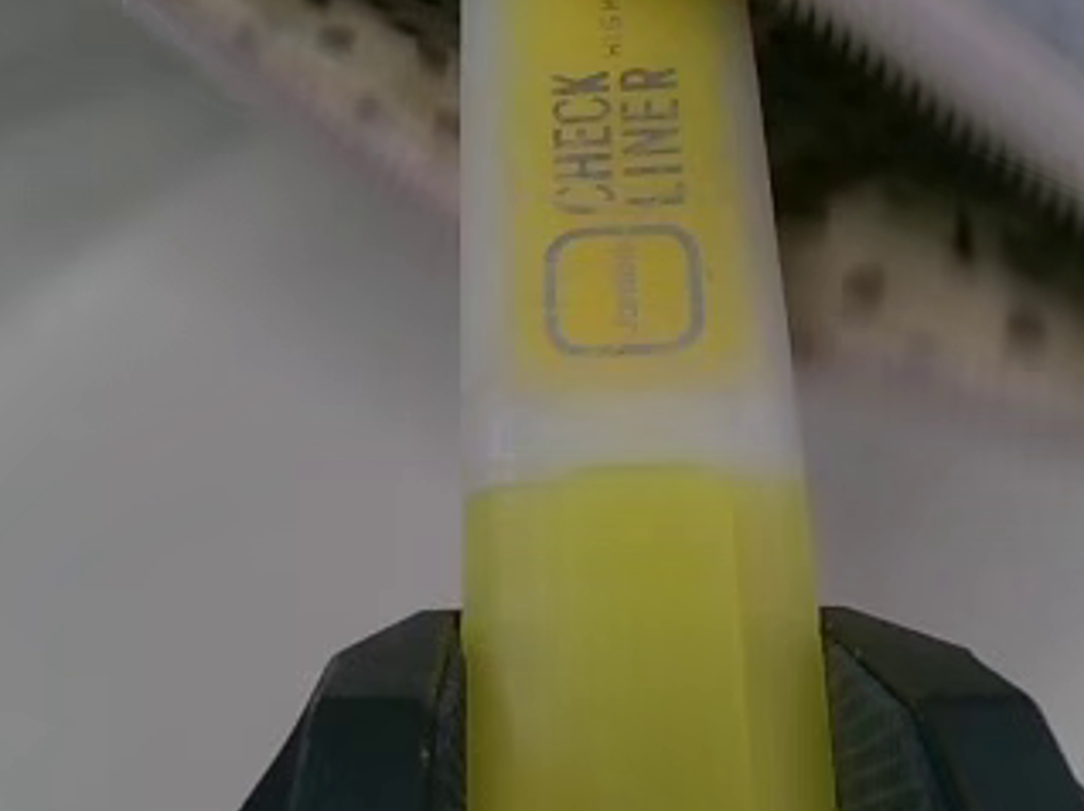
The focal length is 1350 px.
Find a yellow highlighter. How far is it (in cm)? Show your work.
Position in the image: (639, 567)
Edges: (464, 406), (791, 399)
Size in the image = √((791 - 464)² + (406 - 399)²) = 327 px
Actual size ≈ 2.4 cm
Distance = focal length · actual size / size in the image = 1350 · 2.4 / 327 = 9.9 cm
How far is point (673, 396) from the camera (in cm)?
9.6
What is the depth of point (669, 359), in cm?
9.7
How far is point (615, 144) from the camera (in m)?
0.105
